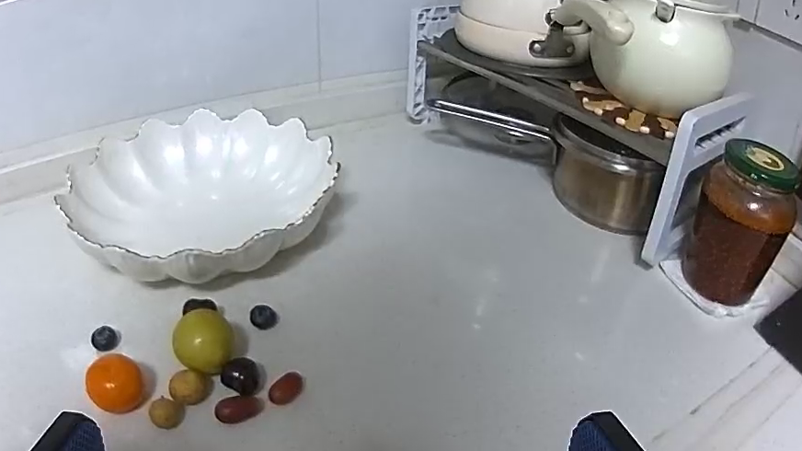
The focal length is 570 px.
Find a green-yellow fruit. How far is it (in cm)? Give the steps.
Location: (202, 338)
Edges: (173, 330), (234, 349)
Size in the image = √((234 − 173)² + (349 − 330)²) = 64 px
True size ≈ 4.8 cm
Depth = focal length × true size / size in the image = 570 × 4.8 / 64 = 42.8 cm
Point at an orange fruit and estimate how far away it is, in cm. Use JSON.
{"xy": [116, 384], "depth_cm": 37.7}
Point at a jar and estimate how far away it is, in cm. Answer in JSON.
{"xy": [744, 222], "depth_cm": 40.8}
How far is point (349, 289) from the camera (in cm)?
50.3
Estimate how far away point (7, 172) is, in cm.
62.1
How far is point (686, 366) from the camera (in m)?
0.410
